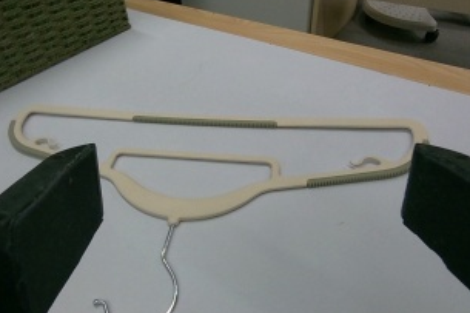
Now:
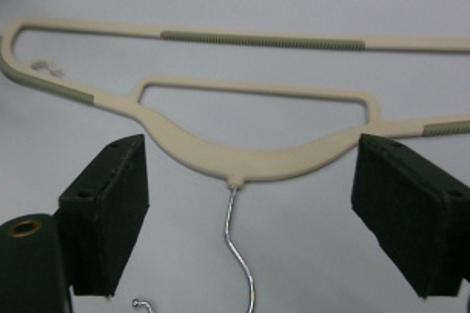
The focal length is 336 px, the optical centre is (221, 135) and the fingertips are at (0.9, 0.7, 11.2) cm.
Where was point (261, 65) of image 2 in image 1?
[202, 139]
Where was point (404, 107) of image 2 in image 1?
[298, 167]
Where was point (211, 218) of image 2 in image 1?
[155, 246]
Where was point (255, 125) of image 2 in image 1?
[192, 182]
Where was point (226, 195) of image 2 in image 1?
[166, 230]
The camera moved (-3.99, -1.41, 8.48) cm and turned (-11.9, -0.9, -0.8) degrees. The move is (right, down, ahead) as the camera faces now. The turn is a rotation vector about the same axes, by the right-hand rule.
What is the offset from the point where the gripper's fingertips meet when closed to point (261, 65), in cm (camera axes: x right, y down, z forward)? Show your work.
Same point in image 1: (202, 139)
Lens distortion: small
With the camera's turn undone = (202, 139) rotated by (11.9, 0.9, 0.8) degrees = (207, 68)
Shift in x = 207 - 261 = -54 px
Pixels from centre = 207 - 221 = -14 px
Depth = (focal length · move right - pixels from centre · move ahead) / shift = (336 · (-3.99) - (-14) · 8.48) / (-54) = (-1340.64 - (-118.72)) / (-54) = -1221.92 / (-54) = 22.6 cm
Right of the camera = (x - centre x) · depth / focal length = (261 - 221) · 22.6 / 336 = 2.7 cm
Down from the camera = (y - centre y) · depth / focal length = (65 - 135) · 22.6 / 336 = -4.7 cm
Offset = (right, down, depth) - fingertips = (2.7, -4.7, 22.6) - (0.9, 0.7, 11.2) = (1.8, -5.4, 11.4) cm
Is that point where the fingertips would close? no
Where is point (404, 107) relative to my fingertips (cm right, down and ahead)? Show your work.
Same point in image 1: (298, 167)
Lens distortion: small
With the camera's turn undone = (298, 167) rotated by (11.9, 0.9, 0.8) degrees = (304, 98)
Shift in x = 304 - 404 = -100 px
Pixels from centre = 304 - 221 = 83 px
Depth = (focal length · move right - pixels from centre · move ahead) / shift = (336 · (-3.99) - 83 · 8.48) / (-100) = (-1340.64 - 703.84) / (-100) = -2044.48 / (-100) = 20.4 cm
Right of the camera = (x - centre x) · depth / focal length = (404 - 221) · 20.4 / 336 = 11.1 cm
Down from the camera = (y - centre y) · depth / focal length = (107 - 135) · 20.4 / 336 = -1.7 cm
Offset = (right, down, depth) - fingertips = (11.1, -1.7, 20.4) - (0.9, 0.7, 11.2) = (10.2, -2.4, 9.2) cm
Is that point where the fingertips would close? no
